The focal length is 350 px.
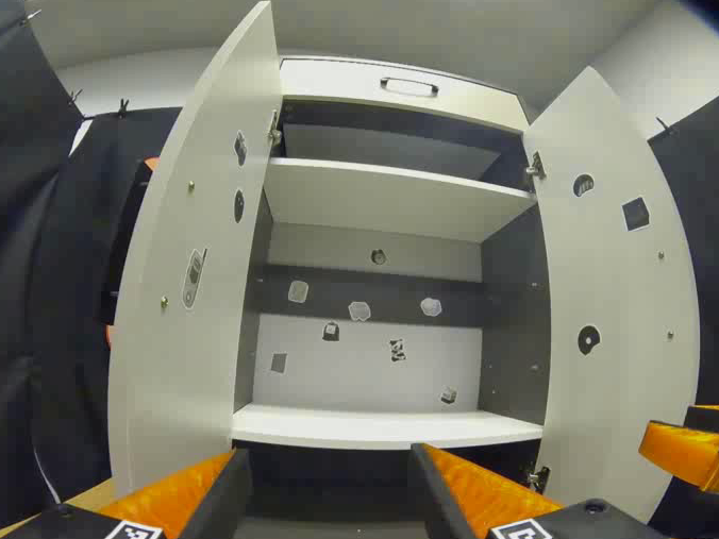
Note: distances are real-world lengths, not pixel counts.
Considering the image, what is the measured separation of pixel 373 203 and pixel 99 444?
42.60 inches

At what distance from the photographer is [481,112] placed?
58.6cm

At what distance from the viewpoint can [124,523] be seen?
0.050 metres

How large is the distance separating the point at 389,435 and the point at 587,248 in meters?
0.413

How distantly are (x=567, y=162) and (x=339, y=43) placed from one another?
1648 millimetres

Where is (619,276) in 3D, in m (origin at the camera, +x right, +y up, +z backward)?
(0.325, -0.001, -0.333)

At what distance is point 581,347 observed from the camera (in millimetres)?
388

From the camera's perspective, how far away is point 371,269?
759 mm

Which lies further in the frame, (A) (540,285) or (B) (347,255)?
(B) (347,255)

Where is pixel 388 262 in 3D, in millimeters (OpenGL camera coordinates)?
(66, 20, -767)

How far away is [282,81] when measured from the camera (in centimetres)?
57.6

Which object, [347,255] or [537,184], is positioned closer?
[537,184]

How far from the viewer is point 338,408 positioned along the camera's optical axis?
0.672m

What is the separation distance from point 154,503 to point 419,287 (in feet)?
2.361

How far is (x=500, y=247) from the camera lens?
696 millimetres

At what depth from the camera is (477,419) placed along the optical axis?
0.566 metres

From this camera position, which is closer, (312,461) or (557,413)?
(557,413)

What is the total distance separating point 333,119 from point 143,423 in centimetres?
67.0

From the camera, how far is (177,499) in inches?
3.04

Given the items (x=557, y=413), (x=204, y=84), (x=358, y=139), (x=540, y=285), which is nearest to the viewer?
(x=204, y=84)

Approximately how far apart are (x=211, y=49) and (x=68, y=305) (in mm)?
1463

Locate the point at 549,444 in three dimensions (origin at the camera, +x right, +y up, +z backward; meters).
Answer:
(0.295, -0.286, -0.389)

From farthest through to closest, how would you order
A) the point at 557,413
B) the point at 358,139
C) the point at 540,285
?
the point at 358,139
the point at 540,285
the point at 557,413
